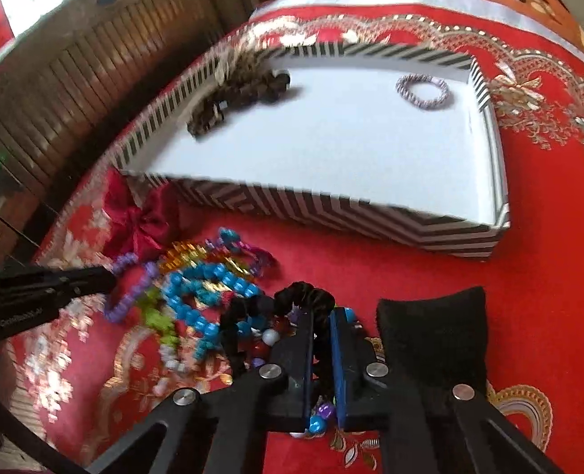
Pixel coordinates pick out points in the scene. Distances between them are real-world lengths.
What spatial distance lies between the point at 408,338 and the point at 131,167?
29.4 cm

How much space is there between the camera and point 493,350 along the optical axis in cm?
10.9

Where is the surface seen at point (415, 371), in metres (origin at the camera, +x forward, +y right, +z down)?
(0.097, 0.050, 0.056)

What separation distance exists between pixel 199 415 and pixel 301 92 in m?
0.291

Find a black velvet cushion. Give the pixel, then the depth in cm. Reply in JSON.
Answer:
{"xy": [434, 332], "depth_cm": 10.4}

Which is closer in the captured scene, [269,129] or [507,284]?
[507,284]

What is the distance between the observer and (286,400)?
6.9cm

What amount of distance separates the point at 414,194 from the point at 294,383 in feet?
0.469

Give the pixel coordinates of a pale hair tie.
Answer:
[423, 91]

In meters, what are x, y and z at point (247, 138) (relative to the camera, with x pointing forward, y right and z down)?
(0.246, -0.043, -0.092)

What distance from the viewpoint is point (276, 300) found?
0.137 metres

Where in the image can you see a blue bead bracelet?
(196, 287)

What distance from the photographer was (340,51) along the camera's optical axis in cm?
26.3

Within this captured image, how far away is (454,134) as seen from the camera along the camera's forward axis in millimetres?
188

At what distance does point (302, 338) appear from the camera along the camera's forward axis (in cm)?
9.6

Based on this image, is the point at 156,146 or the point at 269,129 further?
the point at 156,146

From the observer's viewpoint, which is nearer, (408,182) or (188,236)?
(408,182)

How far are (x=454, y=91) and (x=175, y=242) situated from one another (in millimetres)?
293

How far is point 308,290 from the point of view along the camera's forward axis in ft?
0.424

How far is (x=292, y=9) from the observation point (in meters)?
0.373

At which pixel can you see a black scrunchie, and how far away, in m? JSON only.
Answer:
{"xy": [304, 294], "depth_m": 0.129}
